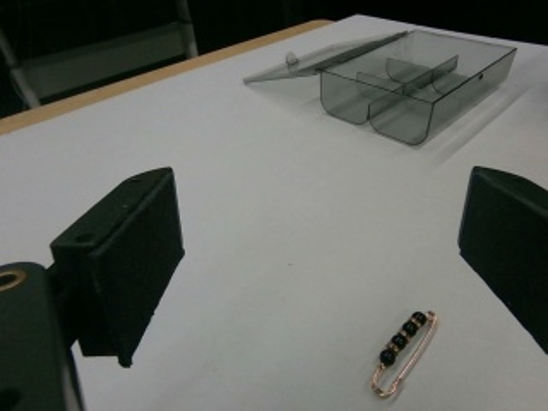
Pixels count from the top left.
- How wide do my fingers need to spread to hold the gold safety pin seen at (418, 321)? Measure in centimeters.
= 1.6
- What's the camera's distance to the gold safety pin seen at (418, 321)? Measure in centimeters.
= 19.5
